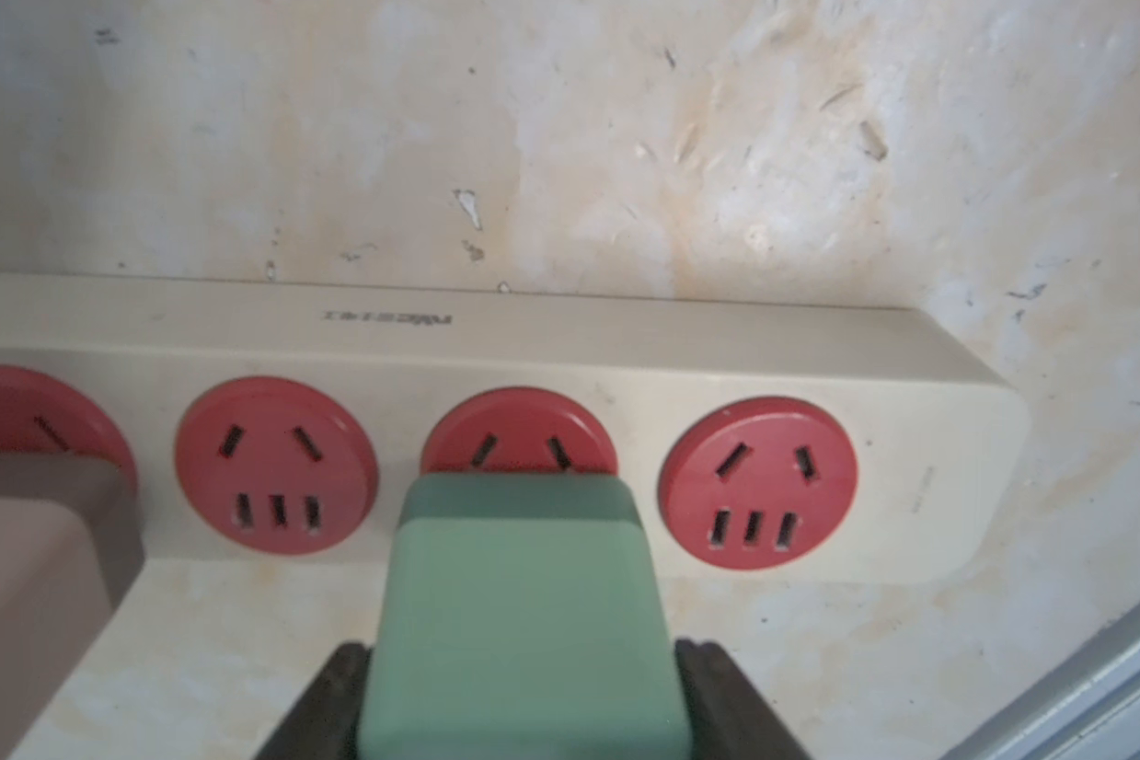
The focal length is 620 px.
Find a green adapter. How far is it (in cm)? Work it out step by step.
Location: (523, 613)
Opposite edges: (373, 648), (673, 648)
Apparent size = 673 − 373 = 300 px
True size ≈ 3.9 cm
Depth = focal length × true size / apparent size = 620 × 3.9 / 300 = 8.1 cm
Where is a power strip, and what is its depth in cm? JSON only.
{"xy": [563, 337], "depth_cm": 11.4}
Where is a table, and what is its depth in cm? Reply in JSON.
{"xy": [563, 10], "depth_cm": 11.1}
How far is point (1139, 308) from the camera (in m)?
0.135
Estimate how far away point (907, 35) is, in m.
0.113
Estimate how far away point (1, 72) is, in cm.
11.4
